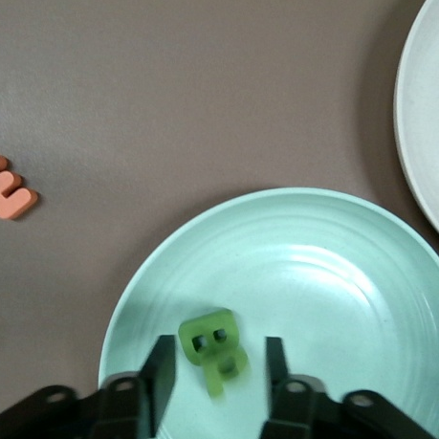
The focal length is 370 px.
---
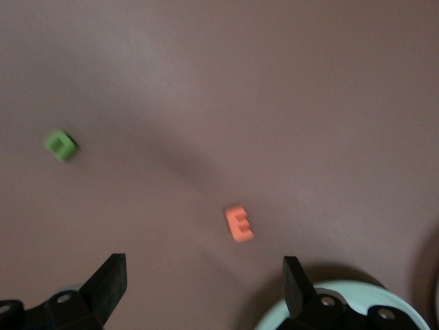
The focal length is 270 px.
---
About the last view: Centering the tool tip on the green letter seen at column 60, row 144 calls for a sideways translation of 15.6 centimeters left.
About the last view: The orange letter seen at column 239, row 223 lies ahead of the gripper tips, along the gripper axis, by 11.0 centimeters.
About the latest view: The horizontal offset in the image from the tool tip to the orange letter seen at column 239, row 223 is 2.9 centimeters right.
